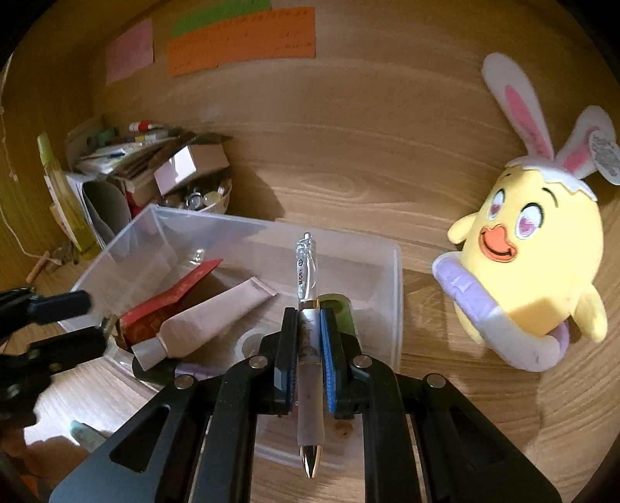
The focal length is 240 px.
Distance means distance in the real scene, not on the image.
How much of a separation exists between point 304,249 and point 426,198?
0.605 feet

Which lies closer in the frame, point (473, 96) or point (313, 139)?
point (473, 96)

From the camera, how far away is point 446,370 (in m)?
0.173

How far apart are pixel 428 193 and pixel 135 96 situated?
46.3 centimetres

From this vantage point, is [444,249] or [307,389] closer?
[307,389]

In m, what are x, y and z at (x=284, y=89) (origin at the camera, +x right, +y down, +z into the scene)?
(-0.023, -0.185, 0.215)

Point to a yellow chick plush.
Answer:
(531, 271)

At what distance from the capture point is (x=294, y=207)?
32.0 centimetres

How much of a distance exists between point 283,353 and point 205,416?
37mm

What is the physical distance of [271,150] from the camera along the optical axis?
27.3 centimetres

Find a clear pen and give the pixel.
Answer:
[308,271]

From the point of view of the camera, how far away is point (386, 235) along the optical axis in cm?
30.1

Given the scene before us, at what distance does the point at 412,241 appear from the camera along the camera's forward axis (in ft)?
0.963

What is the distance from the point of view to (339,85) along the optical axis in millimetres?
198

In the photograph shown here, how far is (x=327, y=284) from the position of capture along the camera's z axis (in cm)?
22.9

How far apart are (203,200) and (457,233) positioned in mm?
305

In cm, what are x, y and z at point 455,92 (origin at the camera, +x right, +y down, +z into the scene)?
(14.8, -16.2, 15.9)

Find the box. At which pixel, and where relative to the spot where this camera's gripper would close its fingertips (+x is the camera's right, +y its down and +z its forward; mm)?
(397, 294), offset (60, -12, 19)

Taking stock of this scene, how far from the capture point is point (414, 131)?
20.6 centimetres

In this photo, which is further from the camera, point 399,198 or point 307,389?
point 399,198
